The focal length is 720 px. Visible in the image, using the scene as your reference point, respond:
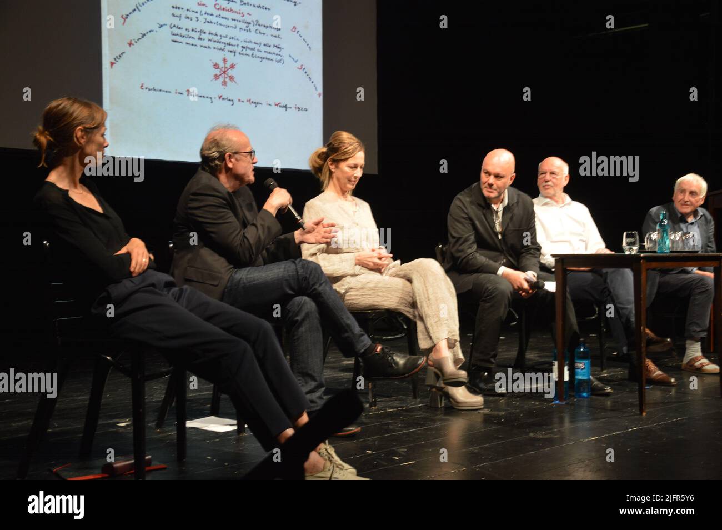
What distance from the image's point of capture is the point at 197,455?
2.11 m

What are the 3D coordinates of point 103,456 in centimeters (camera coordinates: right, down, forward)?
(-75, 56, 210)

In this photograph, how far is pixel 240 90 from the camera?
12.8 ft

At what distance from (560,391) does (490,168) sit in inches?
41.3

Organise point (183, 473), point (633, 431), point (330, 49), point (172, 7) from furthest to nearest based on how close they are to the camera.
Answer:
point (330, 49)
point (172, 7)
point (633, 431)
point (183, 473)

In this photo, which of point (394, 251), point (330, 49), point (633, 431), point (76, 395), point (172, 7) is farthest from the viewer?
point (394, 251)

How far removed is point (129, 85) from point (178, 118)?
0.97ft

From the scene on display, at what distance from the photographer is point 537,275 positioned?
3.34 metres

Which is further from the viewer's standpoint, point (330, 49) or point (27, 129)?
point (330, 49)

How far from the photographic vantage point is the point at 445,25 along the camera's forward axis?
18.0ft

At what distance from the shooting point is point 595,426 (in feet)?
8.05

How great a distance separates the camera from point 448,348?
2746mm

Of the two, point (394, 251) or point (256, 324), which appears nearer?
point (256, 324)

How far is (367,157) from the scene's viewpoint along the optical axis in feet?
15.6

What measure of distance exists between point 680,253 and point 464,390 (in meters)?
1.02

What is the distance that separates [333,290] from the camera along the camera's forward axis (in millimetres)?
2314

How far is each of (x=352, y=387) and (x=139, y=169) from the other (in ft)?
5.40

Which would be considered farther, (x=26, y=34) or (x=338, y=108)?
(x=338, y=108)

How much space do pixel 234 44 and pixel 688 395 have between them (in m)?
2.83

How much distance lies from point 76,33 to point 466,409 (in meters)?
2.44

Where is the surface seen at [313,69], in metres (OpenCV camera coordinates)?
(-0.29, -1.19, 4.34)

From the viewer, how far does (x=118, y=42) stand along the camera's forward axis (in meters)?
3.42

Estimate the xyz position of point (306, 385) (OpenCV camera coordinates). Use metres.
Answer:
(-0.17, 0.38, 2.27)
